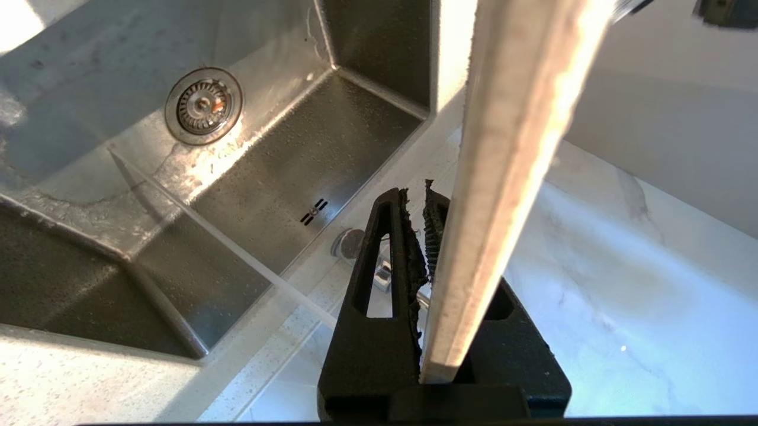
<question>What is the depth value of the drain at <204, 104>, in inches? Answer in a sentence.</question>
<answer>The distance between the lens and the drain at <204, 104> is 20.8 in.</answer>
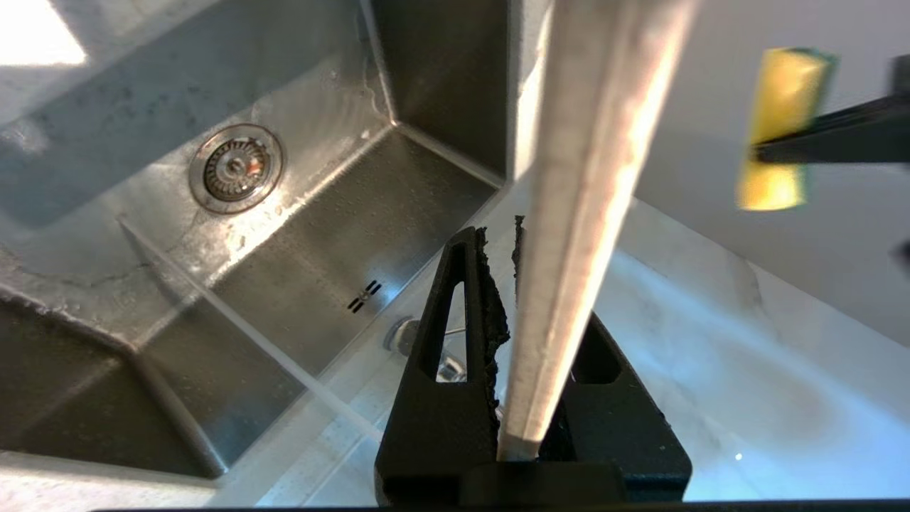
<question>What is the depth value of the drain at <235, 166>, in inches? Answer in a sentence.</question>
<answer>The distance between the lens and the drain at <235, 166> is 20.9 in.</answer>
